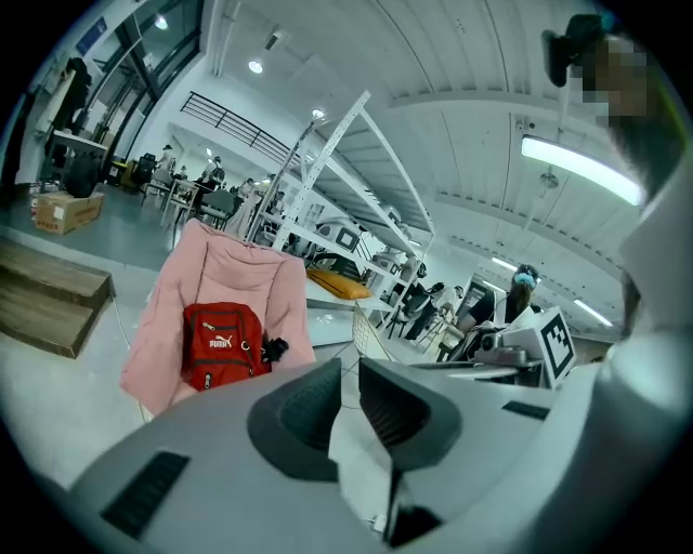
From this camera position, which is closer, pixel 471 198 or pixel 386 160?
pixel 386 160

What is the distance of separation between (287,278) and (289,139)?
6.522 m

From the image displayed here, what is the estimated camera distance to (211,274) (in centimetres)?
60.1

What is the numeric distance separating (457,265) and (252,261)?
523.1 cm

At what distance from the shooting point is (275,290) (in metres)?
0.782

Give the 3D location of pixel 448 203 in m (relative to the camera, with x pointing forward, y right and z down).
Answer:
(2.533, 1.871, -1.341)

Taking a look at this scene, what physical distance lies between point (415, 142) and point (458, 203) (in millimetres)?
1342

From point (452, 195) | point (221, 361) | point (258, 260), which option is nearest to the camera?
point (221, 361)

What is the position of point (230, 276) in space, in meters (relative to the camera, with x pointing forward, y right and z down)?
(0.647, -0.520, -0.005)

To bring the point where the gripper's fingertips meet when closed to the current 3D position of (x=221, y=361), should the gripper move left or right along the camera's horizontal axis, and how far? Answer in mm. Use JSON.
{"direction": "left", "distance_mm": 402}

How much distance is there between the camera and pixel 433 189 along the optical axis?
262.2 cm

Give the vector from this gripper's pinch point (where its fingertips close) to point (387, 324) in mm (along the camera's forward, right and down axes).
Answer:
(2232, 609, 640)

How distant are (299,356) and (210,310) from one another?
15.42 inches

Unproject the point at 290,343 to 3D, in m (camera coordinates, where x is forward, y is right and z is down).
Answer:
(0.612, -0.220, 0.266)

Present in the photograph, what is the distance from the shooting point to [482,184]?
68.58 inches

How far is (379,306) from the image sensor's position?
1.918 metres

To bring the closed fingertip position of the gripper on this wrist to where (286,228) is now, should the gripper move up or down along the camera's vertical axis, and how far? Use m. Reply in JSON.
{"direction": "up", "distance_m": 0.304}

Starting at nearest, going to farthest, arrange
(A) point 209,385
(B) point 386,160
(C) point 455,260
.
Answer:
(A) point 209,385 → (B) point 386,160 → (C) point 455,260

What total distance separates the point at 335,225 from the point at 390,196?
3.085 feet

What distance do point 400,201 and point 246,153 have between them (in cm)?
567.4

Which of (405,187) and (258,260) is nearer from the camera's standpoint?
(258,260)

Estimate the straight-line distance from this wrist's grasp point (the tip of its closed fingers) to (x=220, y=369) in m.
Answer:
0.539

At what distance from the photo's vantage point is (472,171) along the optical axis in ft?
5.420

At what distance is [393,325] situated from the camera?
9.295 ft

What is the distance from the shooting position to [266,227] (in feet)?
9.447

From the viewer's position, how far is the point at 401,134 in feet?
5.699

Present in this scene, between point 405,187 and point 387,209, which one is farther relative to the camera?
point 387,209
